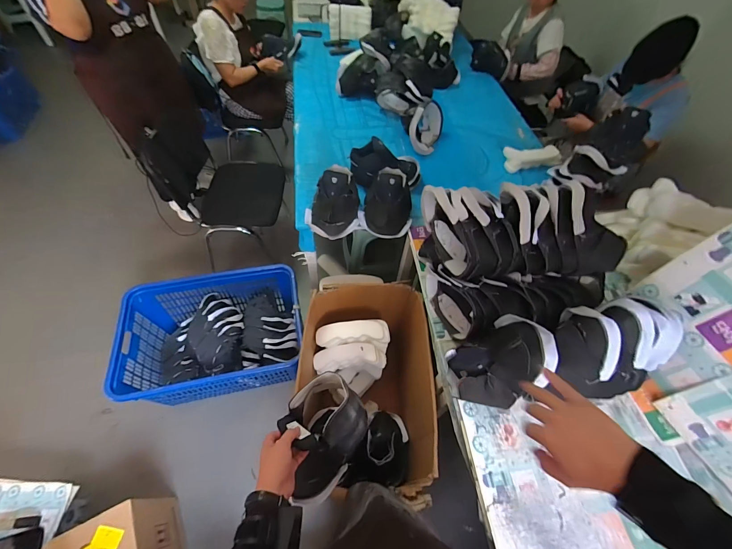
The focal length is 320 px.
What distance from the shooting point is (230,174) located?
171.7cm

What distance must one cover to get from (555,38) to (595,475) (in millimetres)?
2262

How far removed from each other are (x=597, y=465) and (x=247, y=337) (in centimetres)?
133.1

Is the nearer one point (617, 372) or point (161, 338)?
point (617, 372)

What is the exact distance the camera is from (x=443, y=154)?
1479mm

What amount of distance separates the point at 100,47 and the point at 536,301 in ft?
6.531

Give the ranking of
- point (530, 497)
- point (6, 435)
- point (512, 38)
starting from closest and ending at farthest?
point (530, 497)
point (6, 435)
point (512, 38)

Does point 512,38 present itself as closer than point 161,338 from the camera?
No

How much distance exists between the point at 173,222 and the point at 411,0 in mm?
2119

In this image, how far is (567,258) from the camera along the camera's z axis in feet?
2.895

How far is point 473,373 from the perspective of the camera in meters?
0.803

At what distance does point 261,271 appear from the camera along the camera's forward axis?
1.545 meters

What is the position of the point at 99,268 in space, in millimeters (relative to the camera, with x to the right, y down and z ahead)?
(-1558, -35, 1881)

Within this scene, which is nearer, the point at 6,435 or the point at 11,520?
the point at 11,520

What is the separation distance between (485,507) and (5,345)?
2204 millimetres

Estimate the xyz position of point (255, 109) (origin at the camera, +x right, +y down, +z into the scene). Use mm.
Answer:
(-723, -1087, 2113)

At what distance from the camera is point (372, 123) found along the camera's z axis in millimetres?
1604

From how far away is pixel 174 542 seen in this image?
3.849 ft

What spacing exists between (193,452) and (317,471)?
1205mm

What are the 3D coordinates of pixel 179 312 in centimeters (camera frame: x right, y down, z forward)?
(-89.0, 18.2, 153.6)

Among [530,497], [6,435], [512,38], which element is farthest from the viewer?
[512,38]

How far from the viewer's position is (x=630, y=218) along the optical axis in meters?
1.098

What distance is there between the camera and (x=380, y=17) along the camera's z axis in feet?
7.134
